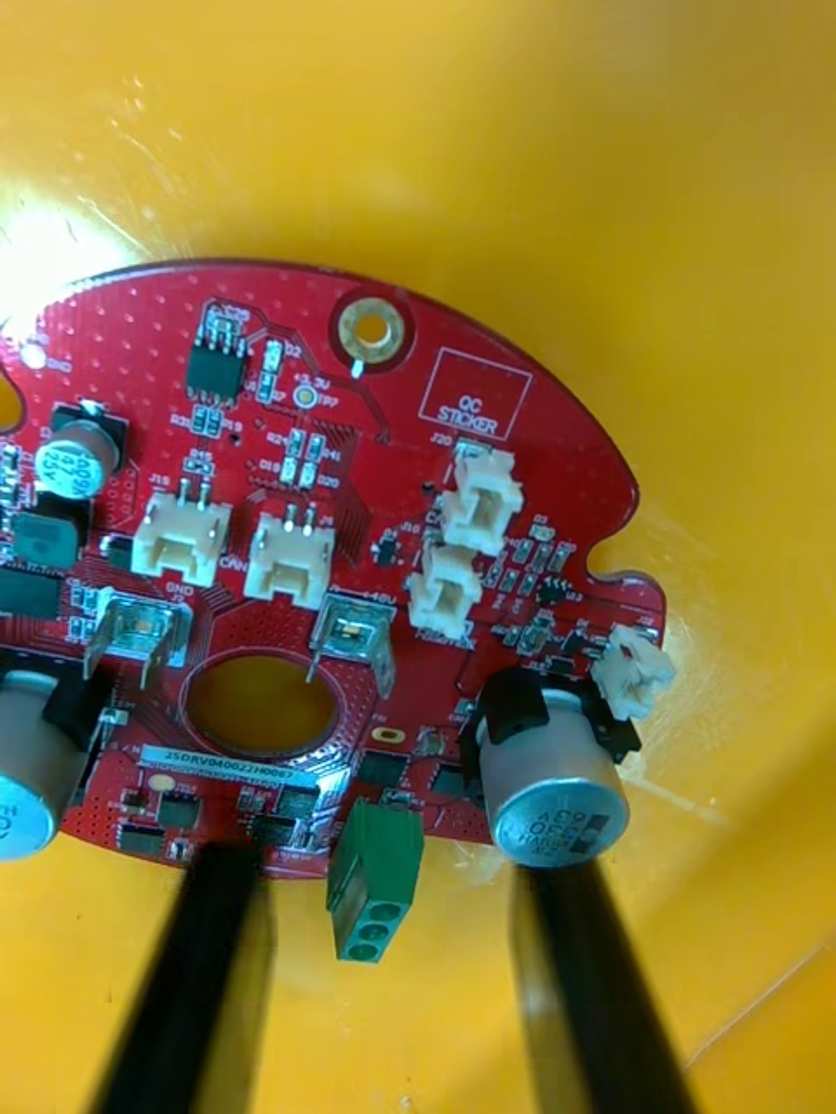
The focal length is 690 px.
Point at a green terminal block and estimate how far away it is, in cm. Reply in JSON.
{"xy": [373, 879], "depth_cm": 8.9}
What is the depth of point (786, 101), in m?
0.072
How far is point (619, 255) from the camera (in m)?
0.077
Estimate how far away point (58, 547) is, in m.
0.069
